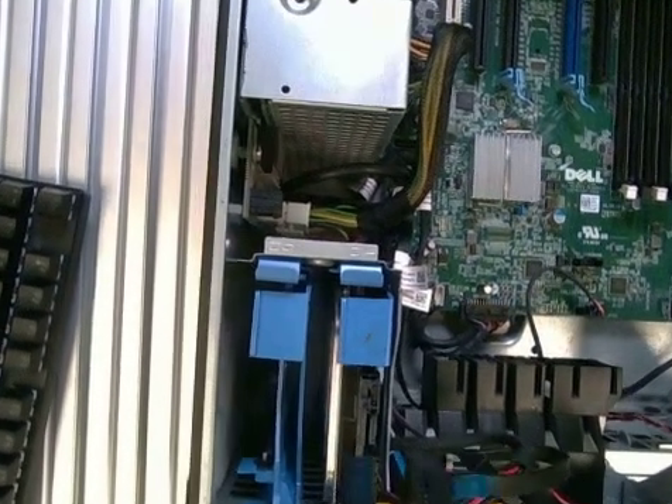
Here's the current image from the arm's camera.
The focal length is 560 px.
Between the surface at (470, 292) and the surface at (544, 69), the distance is 15 centimetres.
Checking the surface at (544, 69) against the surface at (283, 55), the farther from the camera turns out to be the surface at (544, 69).
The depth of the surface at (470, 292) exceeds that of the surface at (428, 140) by 7 centimetres.
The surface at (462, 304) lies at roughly 35 centimetres from the camera.
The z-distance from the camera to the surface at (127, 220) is 37 centimetres.
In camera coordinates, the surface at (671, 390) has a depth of 33 centimetres.
